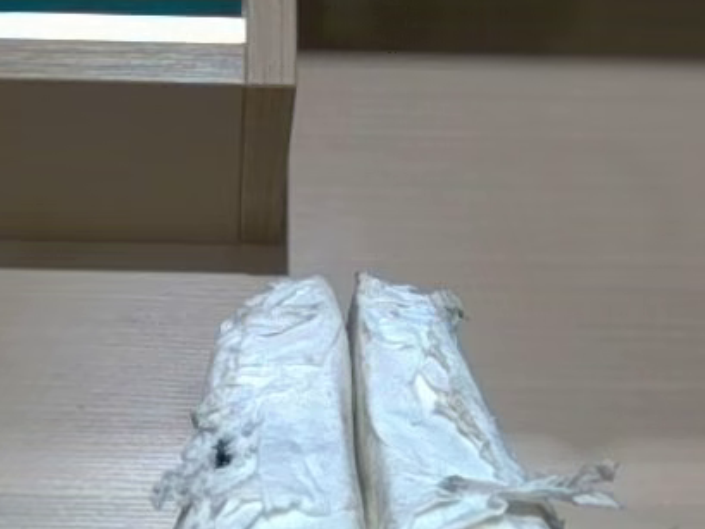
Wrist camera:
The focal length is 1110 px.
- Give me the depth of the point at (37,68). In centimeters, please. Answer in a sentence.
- The depth of the point at (37,68) is 38.3 cm.
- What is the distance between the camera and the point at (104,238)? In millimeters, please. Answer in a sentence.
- The point at (104,238) is at a depth of 481 mm.
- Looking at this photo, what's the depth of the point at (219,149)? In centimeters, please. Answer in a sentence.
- The estimated depth of the point at (219,149) from the camera is 42.5 cm.
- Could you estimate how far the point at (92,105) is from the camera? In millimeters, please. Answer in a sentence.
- The point at (92,105) appears at a camera distance of 397 mm.
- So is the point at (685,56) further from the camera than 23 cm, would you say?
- Yes
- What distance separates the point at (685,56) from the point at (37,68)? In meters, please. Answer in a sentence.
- A straight line from the point at (685,56) to the point at (37,68) would be 0.328 m long.
